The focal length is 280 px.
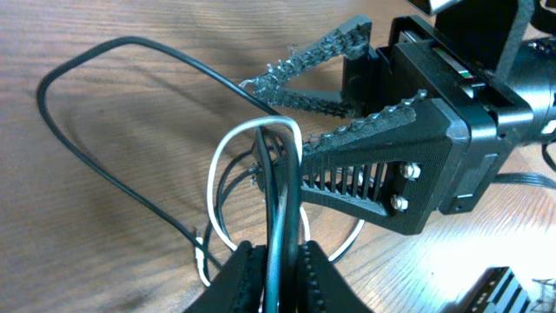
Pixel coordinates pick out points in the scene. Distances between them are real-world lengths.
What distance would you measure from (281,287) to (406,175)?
0.07 meters

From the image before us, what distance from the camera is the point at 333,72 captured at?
0.45 m

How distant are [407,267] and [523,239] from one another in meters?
0.33

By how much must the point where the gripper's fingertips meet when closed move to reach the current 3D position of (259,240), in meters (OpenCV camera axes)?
(-0.020, 0.049, 0.186)

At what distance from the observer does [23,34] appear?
253 millimetres

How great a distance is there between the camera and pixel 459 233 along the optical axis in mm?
438

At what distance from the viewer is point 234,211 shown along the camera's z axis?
280 millimetres

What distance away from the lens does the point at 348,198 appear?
0.439ft

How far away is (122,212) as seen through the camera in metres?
0.23

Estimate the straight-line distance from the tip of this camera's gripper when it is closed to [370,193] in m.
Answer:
0.06

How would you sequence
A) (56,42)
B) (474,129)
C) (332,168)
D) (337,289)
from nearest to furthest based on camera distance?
1. (337,289)
2. (474,129)
3. (332,168)
4. (56,42)

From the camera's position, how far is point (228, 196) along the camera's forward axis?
0.28 meters

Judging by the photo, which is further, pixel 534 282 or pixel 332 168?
pixel 534 282

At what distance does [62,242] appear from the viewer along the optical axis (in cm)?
20.8

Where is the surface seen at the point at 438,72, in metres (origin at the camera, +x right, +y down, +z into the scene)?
(0.069, -0.037, 0.123)

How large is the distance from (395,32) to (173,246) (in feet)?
0.77

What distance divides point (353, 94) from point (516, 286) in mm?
446

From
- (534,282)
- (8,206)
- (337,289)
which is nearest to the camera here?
(337,289)

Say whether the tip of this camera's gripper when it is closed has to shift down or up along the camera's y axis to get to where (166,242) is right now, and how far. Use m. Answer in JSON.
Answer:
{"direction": "down", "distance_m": 0.039}

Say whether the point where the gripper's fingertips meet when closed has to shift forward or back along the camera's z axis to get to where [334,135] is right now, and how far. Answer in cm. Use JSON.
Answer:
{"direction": "forward", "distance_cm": 2.1}

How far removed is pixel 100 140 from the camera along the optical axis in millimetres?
248

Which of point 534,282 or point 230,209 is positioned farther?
point 534,282

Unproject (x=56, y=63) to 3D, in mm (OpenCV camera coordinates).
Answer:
(-206, -86, 257)

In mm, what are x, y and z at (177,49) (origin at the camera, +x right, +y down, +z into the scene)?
(-119, -125, 326)

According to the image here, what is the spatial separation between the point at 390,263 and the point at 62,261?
0.33 meters

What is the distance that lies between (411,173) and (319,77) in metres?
0.34

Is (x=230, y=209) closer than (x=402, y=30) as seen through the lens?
No
